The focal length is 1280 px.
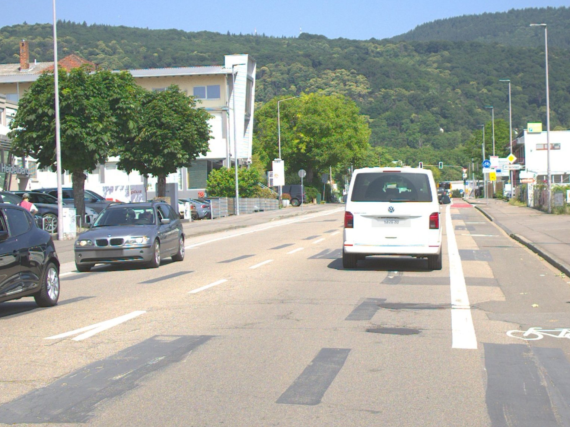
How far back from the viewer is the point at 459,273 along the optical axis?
76.7 ft

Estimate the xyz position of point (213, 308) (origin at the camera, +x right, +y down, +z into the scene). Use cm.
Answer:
(-94, 124, 1679)

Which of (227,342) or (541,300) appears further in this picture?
(541,300)

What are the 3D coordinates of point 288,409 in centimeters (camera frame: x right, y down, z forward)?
(2, 140, 913)

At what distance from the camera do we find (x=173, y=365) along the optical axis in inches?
441

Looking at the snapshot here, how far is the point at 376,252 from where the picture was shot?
918 inches

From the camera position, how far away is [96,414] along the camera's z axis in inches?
346

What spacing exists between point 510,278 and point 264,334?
385 inches

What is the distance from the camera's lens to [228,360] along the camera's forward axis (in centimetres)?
1168

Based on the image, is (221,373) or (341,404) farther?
(221,373)

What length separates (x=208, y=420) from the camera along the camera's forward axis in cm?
864

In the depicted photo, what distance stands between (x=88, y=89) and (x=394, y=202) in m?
25.1

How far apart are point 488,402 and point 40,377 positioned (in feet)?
12.0

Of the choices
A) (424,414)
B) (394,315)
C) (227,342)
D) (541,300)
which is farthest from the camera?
(541,300)

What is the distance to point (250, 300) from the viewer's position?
58.8 feet

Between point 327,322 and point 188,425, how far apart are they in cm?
663

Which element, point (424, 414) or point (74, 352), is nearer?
point (424, 414)

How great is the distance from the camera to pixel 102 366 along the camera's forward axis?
11243 mm

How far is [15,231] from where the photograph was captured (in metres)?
16.4

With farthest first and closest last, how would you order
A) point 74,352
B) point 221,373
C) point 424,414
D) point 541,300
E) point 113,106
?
point 113,106 > point 541,300 > point 74,352 > point 221,373 > point 424,414

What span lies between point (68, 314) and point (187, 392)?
6.60 meters

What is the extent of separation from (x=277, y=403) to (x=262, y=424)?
676 mm

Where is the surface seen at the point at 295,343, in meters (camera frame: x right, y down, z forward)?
(0.10, 1.31, 12.87)
